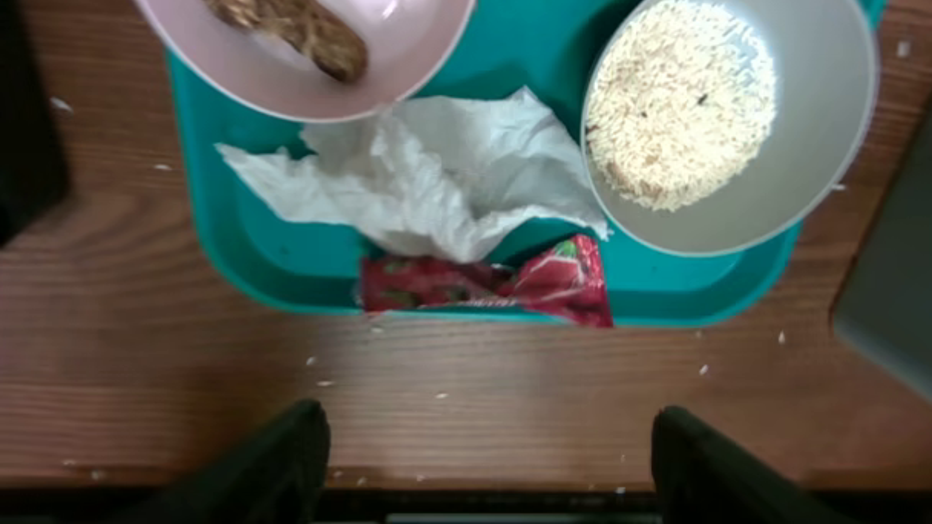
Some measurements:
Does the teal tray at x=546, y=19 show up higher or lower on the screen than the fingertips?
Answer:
Higher
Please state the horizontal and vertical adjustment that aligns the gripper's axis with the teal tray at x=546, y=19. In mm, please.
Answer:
24 mm to the right / 67 mm up
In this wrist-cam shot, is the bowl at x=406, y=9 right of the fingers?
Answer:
Nope
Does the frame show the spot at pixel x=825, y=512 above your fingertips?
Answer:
Nope
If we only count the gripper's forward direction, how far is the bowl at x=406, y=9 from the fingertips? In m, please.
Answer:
About 0.160 m
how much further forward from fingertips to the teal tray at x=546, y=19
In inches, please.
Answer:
About 6.8 in
